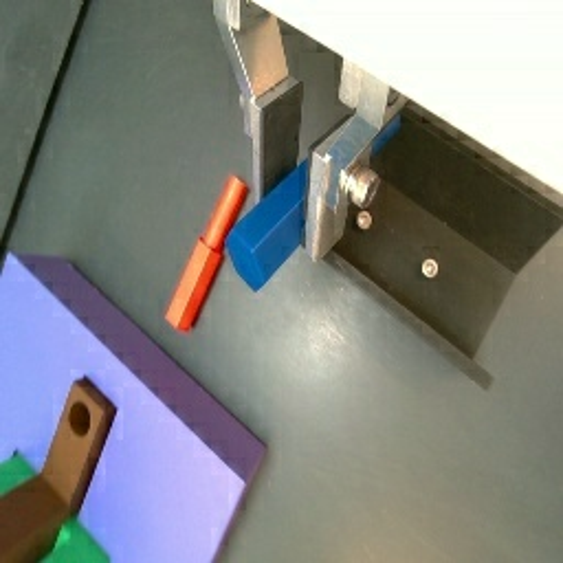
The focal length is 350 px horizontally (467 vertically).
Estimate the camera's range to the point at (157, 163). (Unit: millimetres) About 298 millimetres from the camera.
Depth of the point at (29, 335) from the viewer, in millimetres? It's roughly 265 millimetres from the lens.
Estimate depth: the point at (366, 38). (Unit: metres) Roughly 0.073 metres from the viewpoint.
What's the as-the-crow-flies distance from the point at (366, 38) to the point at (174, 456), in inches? Looks like 8.7 inches.
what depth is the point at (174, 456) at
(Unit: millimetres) It's about 233 millimetres away.
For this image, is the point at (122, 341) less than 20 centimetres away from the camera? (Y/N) N
